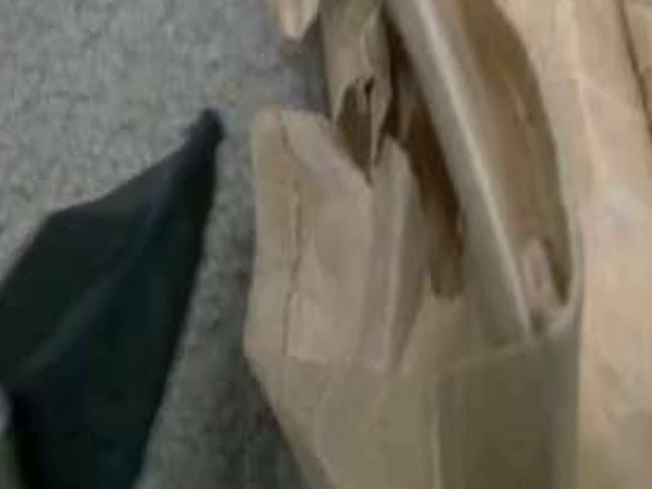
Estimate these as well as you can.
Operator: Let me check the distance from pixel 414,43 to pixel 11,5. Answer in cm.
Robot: 8.2 centimeters
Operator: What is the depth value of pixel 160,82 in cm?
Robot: 15.6 centimeters
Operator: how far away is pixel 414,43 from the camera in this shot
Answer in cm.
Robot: 11.7 centimeters
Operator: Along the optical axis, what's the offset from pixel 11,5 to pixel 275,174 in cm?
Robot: -2.0 centimeters
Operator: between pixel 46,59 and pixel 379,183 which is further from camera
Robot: pixel 46,59
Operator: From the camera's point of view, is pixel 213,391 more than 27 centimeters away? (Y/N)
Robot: N
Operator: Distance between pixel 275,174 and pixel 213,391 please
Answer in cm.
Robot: 3.1 centimeters
